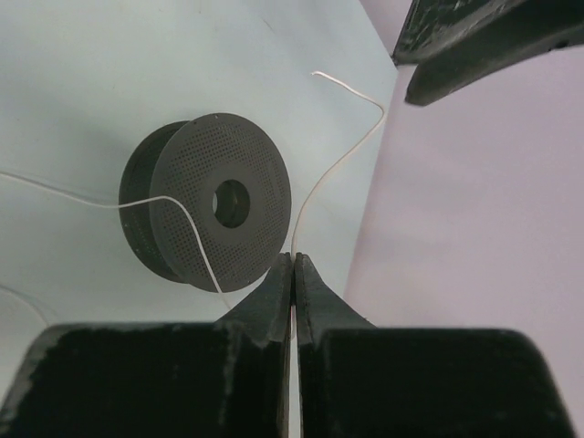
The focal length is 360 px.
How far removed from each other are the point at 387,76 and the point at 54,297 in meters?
0.777

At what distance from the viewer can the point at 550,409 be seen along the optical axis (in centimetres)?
3.0

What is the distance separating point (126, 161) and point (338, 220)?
413 millimetres

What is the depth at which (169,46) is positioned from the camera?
408mm

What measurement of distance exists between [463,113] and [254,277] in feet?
1.863

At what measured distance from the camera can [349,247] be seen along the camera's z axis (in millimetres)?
731

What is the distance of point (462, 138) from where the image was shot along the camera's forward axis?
70.6 centimetres

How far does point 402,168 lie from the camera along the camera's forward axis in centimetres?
75.9

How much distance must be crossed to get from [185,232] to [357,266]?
45.1 centimetres

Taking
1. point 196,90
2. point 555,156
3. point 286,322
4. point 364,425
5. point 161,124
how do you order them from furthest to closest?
point 555,156 > point 196,90 > point 161,124 > point 286,322 > point 364,425

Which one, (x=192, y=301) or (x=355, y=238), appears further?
(x=355, y=238)

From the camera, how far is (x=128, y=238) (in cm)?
37.5

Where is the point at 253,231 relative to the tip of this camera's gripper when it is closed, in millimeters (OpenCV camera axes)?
(-51, -5, 282)

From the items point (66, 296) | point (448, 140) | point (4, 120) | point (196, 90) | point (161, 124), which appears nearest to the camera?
point (4, 120)

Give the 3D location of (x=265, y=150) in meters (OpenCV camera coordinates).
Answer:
(-0.037, -0.088, 0.442)

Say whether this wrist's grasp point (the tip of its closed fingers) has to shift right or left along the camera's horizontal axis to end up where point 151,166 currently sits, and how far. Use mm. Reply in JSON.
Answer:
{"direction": "left", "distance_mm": 136}

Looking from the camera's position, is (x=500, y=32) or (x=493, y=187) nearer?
(x=500, y=32)

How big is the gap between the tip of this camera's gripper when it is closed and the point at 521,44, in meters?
0.163

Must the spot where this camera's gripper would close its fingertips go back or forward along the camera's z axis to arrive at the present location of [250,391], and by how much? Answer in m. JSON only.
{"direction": "back", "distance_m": 0.103}

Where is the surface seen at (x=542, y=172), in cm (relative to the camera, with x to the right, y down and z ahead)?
(41.8, -8.3, 59.9)

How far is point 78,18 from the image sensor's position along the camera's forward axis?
1.104 feet

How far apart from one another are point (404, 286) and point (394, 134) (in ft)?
1.144

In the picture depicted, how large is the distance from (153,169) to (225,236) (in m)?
0.109

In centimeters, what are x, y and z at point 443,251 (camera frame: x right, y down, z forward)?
(26.8, 5.4, 64.5)

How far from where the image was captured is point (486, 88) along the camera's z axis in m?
0.716

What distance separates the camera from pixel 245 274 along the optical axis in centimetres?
42.3

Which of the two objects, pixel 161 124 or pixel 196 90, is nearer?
pixel 161 124
